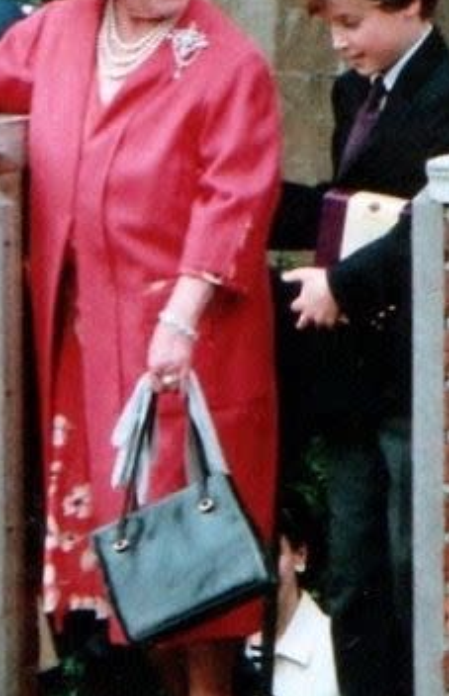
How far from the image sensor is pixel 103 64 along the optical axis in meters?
10.8

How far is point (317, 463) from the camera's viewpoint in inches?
588

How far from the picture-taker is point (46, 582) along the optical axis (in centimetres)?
1091

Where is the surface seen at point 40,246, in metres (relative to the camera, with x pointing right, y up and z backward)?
(-0.32, 0.18, -10.88)

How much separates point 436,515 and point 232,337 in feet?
1.76

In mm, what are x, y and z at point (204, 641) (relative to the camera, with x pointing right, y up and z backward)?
(-34, -508, -10840)

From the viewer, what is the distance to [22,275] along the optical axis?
36.0ft

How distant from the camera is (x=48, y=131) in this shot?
10.8m

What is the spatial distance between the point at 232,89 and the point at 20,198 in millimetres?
507

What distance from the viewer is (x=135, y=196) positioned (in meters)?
10.6

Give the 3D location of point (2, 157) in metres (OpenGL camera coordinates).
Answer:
(-0.38, 0.33, -10.86)

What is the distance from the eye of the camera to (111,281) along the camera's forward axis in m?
10.7

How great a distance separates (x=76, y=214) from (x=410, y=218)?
587mm

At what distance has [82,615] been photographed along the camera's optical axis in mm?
11066

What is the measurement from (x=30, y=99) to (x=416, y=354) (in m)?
0.95

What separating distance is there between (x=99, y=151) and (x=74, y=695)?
5.15ft

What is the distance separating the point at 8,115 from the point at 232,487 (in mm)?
904

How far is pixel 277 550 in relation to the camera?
36.7 feet
